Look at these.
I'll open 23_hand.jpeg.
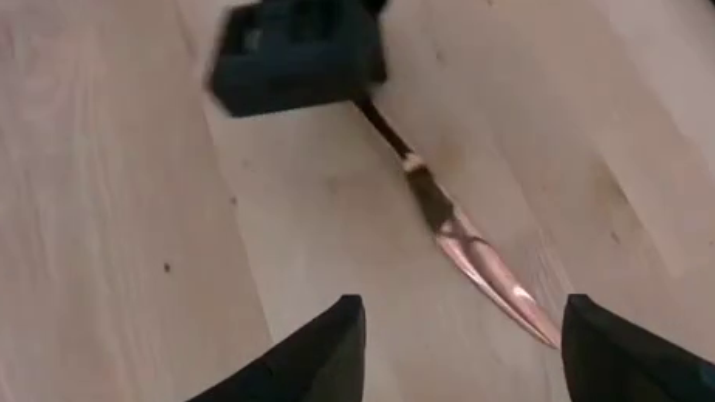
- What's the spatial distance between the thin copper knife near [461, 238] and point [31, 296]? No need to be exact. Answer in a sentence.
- Between the thin copper knife near [461, 238] and point [31, 296], the distance is 209 mm.
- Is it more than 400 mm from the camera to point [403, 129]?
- No
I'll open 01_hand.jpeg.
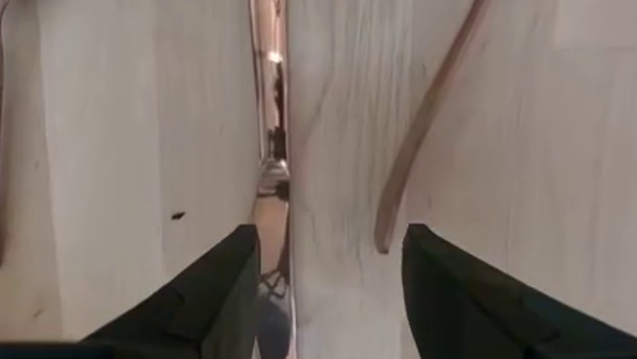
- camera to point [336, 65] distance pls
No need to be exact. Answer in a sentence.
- Point [336, 65] appears at a camera distance of 171 mm.
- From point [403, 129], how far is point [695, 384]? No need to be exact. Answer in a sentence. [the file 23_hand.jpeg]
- Going straight from point [403, 129] to point [695, 384] covers 220 mm.
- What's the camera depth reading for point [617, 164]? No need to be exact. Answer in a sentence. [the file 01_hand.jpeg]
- Point [617, 164] sits 173 mm from the camera.
